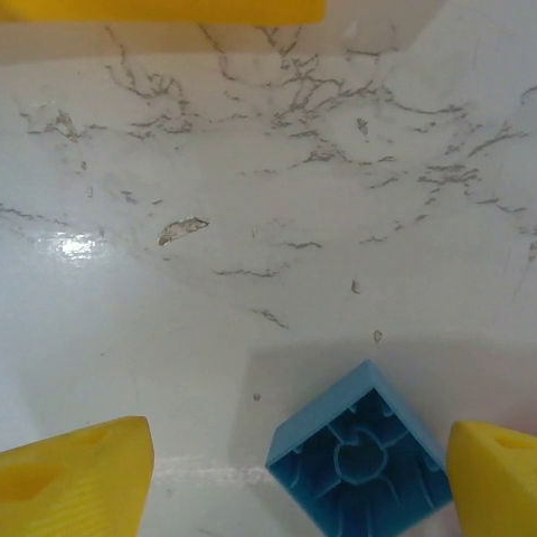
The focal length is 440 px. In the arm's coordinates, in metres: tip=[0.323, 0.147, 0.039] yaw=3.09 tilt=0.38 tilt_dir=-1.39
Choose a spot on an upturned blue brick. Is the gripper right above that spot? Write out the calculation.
Upturned blue brick: at (356, 459)
Spot straight below the gripper: (304, 421)
Offset right in the image ~ 0.013 m
Offset up in the image ~ -0.010 m
Image right, in the arm's axes = (cos(yaw), sin(yaw)) = (cos(3.09), sin(3.09)) = (-0.999, 0.052)
Image up, in the arm's axes = (-sin(yaw), cos(yaw)) = (-0.052, -0.999)
Move = offset right * image right + offset up * image up = 0.013 * (-0.999, 0.052) + (-0.010) * (-0.052, -0.999) = (-0.012, 0.011) m
Target = tip + move = (0.323, 0.147) + (-0.012, 0.011) = (0.311, 0.158) m
Length of the move = sqrt((-0.012)**2 + 0.011**2) = 0.016 m
Lined up (within 0.02 m)? 0.016 < 0.02, so yes
